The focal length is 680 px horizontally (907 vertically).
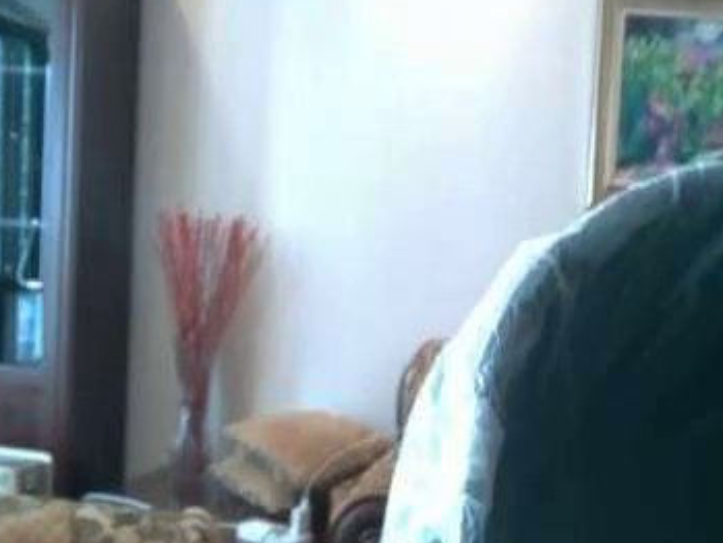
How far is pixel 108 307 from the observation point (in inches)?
105.90

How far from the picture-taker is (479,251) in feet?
8.749

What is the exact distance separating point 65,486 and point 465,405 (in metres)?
2.502

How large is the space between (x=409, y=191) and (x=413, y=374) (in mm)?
634

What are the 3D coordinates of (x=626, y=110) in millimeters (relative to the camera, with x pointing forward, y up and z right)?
(2599, 473, 1041)

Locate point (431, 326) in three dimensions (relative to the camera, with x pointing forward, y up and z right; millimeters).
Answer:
(2666, -164, 283)

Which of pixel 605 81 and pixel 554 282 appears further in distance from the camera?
pixel 605 81

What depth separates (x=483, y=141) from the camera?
8.817 ft

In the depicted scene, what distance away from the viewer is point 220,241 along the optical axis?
2.764 metres

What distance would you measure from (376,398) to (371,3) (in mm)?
1193

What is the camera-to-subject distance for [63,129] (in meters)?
2.487

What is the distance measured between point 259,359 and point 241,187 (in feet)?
1.750

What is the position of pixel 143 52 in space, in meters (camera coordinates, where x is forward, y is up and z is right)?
(2.920, 0.673, -0.893)

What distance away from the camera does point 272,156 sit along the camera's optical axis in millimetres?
2813

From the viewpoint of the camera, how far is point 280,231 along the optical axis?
9.149 feet

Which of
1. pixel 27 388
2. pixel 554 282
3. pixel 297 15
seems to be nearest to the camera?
pixel 554 282

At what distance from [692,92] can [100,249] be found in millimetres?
2321

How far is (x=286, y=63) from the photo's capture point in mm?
2822

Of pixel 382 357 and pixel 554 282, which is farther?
pixel 382 357

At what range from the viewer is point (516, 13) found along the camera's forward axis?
268.8 cm

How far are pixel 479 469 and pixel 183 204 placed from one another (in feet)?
9.186

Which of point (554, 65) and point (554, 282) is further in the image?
point (554, 65)

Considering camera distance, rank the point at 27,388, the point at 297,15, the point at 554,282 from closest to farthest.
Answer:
the point at 554,282 → the point at 27,388 → the point at 297,15
